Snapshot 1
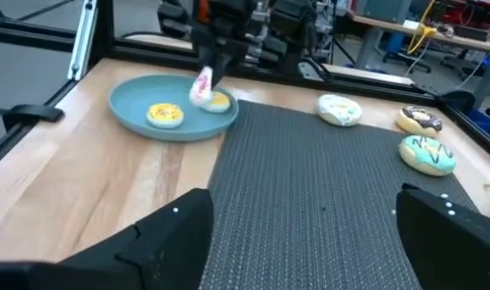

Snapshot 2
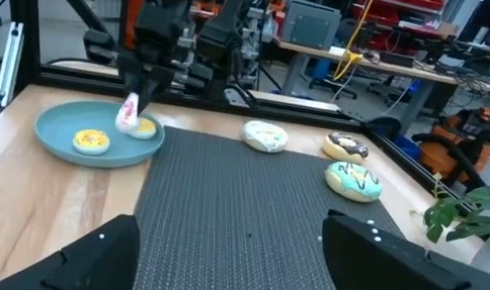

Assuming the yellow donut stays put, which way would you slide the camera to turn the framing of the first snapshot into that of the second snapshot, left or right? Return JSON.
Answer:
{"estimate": "right"}
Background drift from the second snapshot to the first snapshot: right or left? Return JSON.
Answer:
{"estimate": "right"}
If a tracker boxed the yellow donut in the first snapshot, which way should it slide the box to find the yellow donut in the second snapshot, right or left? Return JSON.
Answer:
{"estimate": "left"}
